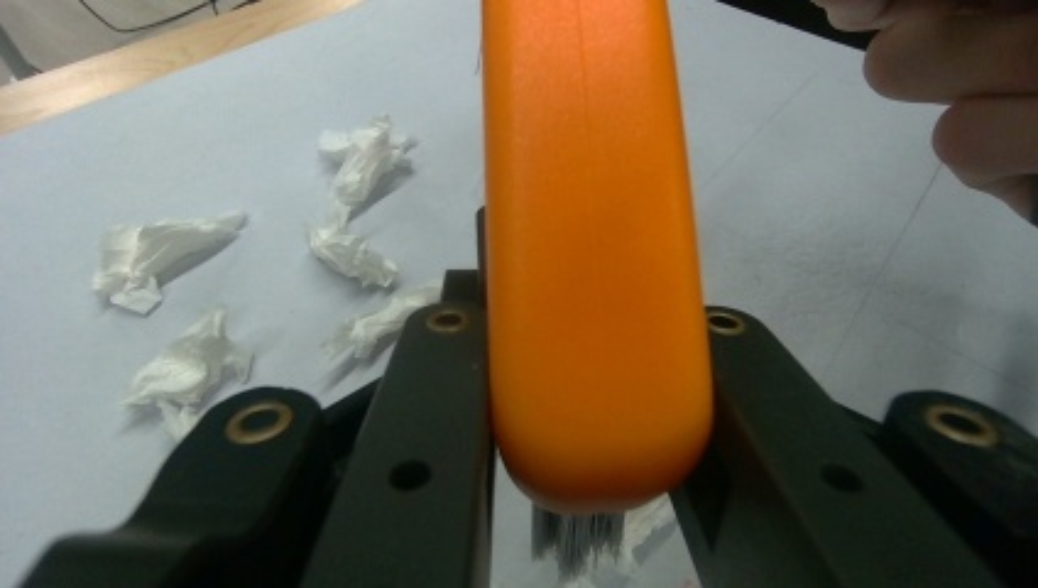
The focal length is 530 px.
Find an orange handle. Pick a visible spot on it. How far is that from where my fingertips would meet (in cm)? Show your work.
Where the fingertips would meet: at (542, 271), depth: about 10.8 cm
Orange handle: at (601, 354), depth: about 6.9 cm
Forward = object depth - fingertip depth = 6.9 - 10.8 = -3.9 cm
Right of the fingertips: about 0.6 cm
Down from the fingertips: about 1.2 cm
Straight-line distance = sqrt(forward^2 + right^2 + down^2) = sqrt((-3.9)^2 + 0.6^2 + 1.2^2) = 4.1 cm
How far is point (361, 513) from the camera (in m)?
0.052
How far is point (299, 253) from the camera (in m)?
0.239
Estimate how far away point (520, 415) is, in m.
0.068
